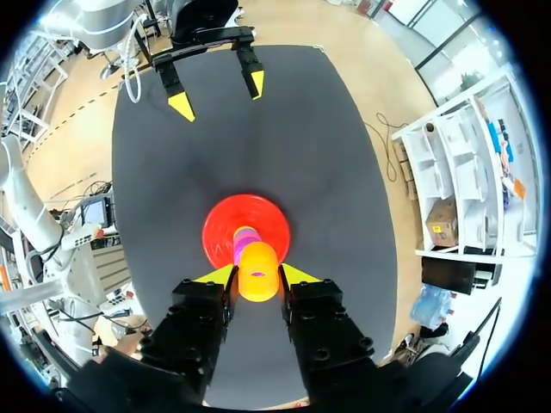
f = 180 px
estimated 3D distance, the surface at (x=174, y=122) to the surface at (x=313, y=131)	0.33 m
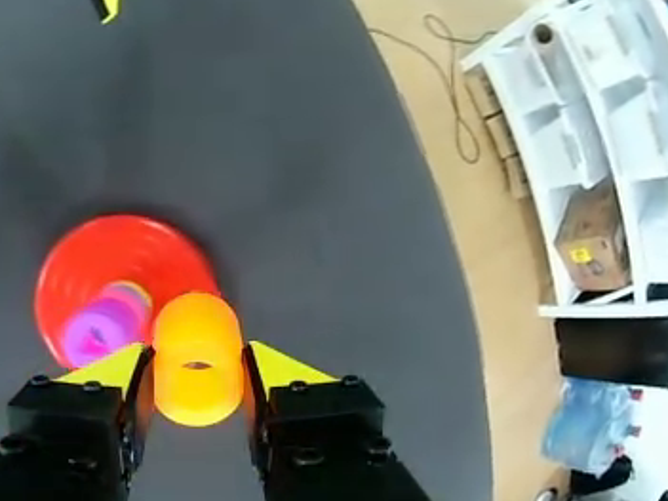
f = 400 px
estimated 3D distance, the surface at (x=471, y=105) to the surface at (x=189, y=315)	1.60 m
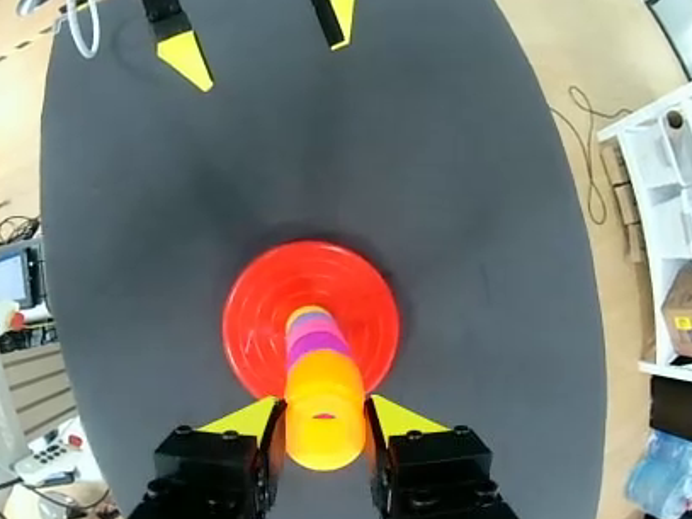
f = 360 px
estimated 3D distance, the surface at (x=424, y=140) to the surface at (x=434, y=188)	0.06 m
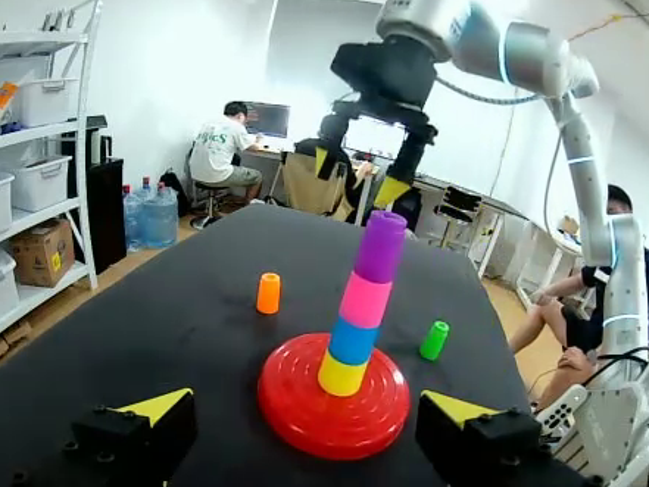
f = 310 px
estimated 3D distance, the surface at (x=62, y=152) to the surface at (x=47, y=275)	0.76 m
